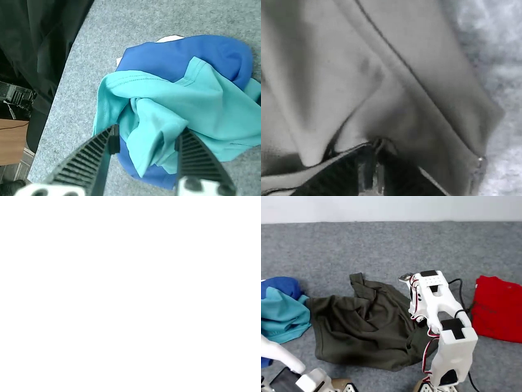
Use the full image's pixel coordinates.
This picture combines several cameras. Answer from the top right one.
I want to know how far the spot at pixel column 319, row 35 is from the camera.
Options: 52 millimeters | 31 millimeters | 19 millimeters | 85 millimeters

85 millimeters

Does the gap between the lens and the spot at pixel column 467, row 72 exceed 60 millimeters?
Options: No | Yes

Yes

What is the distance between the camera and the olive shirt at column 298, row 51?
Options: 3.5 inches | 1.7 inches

3.5 inches

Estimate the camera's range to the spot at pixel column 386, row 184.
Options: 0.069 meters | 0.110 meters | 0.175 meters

0.110 meters

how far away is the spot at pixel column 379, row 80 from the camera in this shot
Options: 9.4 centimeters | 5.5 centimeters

9.4 centimeters

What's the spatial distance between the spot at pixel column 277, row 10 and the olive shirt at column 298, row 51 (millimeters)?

13 millimeters.

